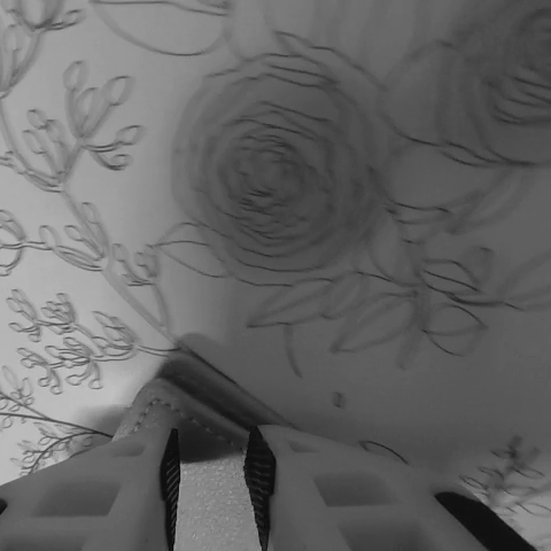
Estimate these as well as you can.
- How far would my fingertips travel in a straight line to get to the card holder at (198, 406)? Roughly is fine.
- 1cm
